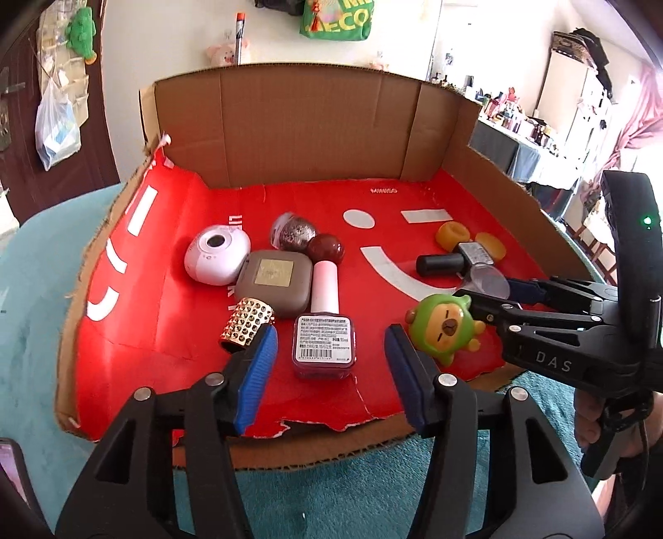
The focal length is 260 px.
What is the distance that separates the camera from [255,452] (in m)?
0.081

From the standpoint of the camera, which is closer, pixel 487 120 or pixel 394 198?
pixel 394 198

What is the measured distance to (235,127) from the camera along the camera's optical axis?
0.220 metres

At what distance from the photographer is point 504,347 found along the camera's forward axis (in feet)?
0.341

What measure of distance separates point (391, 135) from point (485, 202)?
136 mm

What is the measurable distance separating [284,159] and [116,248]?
0.194 metres

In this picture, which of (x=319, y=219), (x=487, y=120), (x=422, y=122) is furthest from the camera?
(x=487, y=120)

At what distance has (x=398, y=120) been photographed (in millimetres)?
255

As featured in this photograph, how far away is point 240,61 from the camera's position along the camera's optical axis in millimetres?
782

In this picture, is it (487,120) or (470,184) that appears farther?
(487,120)

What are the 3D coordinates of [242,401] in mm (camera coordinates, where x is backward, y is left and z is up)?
(-68, 27, -43)

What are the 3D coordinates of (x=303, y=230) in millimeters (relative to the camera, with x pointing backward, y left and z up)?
(-187, 19, 25)

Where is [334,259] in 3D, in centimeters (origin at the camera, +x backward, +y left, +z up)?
(-18.4, -0.4, 0.4)

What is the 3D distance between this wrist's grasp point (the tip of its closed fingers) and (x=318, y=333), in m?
0.009

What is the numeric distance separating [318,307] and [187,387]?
0.306 ft

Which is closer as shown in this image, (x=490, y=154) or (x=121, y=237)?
(x=121, y=237)

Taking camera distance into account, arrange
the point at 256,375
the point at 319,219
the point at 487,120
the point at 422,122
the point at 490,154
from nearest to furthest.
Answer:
the point at 256,375, the point at 319,219, the point at 422,122, the point at 490,154, the point at 487,120

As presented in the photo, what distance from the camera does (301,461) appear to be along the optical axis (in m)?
0.075

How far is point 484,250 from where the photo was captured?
0.210 meters

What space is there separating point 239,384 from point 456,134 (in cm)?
35.1

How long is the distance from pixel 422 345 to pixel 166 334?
0.156m

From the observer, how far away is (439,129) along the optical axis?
0.890 feet

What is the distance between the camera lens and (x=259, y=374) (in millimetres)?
88

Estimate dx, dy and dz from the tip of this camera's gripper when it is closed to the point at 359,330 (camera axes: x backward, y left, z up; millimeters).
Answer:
(-32, -20, -8)

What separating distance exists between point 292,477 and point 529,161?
1465 mm

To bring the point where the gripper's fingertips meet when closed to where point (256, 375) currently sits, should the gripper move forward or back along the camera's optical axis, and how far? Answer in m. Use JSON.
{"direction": "back", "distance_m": 0.045}

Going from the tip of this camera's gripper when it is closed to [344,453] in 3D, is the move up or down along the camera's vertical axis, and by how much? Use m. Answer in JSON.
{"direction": "down", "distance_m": 0.038}
